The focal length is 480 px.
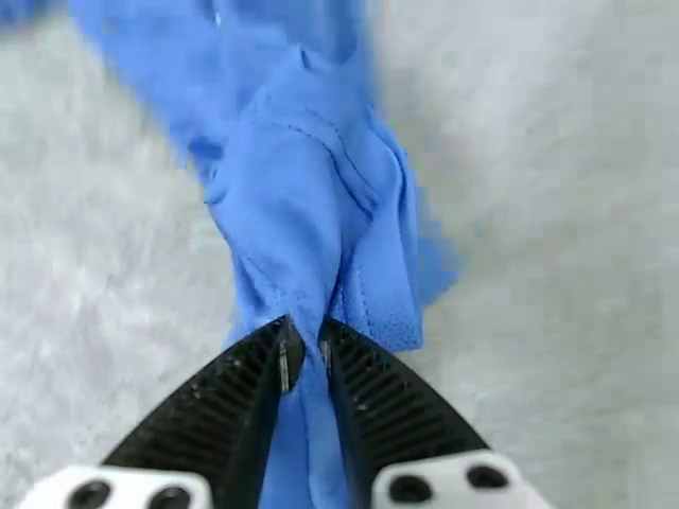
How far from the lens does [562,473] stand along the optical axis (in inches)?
9.09

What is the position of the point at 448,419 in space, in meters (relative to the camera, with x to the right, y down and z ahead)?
(0.023, 0.031, 0.090)

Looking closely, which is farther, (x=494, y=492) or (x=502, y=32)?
(x=502, y=32)

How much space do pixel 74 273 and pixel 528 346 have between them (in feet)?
0.730

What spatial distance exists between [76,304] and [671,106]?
294 mm

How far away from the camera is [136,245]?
0.781 feet

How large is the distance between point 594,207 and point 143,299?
0.218 metres

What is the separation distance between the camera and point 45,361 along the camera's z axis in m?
0.242

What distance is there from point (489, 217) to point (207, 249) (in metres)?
0.132

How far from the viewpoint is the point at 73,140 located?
23.2 cm

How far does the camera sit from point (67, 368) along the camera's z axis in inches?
9.53

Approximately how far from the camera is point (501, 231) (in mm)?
223

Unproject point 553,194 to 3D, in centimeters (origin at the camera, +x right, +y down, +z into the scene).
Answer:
(10.4, -2.5, 22.1)

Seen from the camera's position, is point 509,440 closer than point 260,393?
No

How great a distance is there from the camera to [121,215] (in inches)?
9.31

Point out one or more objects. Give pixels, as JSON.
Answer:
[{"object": "blue shirt", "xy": [309, 202]}]

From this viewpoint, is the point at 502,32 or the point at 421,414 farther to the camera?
the point at 502,32

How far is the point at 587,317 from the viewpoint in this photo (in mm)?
226
